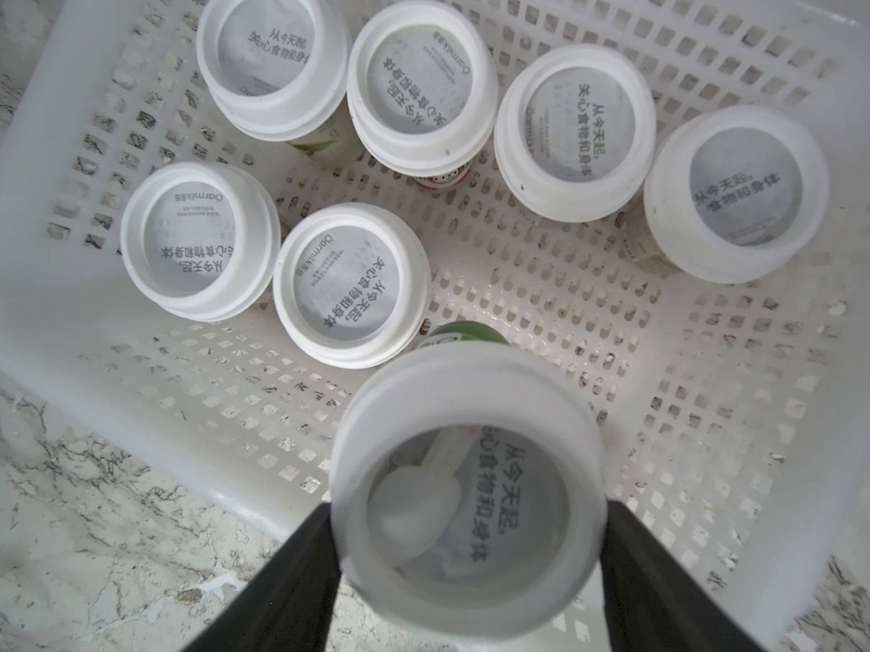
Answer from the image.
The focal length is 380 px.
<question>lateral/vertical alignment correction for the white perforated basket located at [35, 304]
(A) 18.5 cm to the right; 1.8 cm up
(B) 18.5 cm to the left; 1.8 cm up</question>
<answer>B</answer>
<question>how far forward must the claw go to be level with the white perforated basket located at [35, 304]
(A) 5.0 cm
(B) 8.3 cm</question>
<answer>B</answer>
